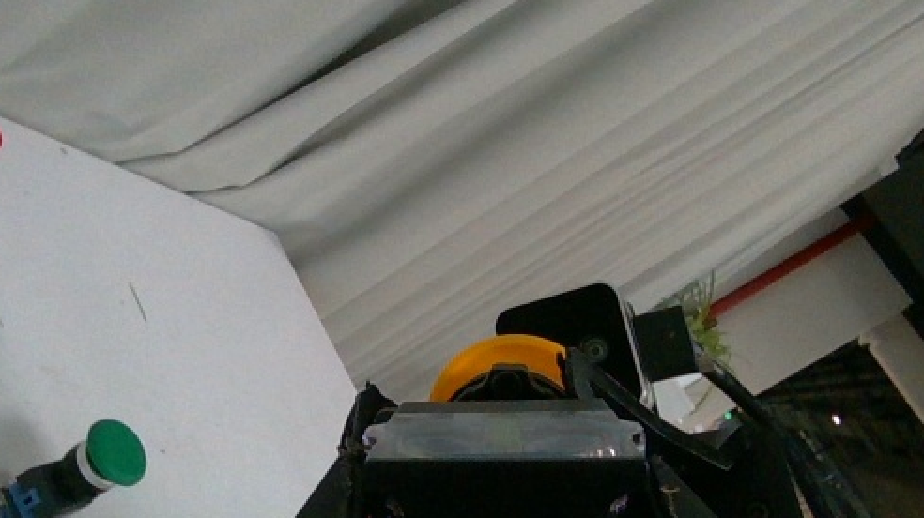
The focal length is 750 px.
Prompt: Looking at the picture, what's the actual width of the cap at x=115, y=453?
Response: approx. 3.0 cm

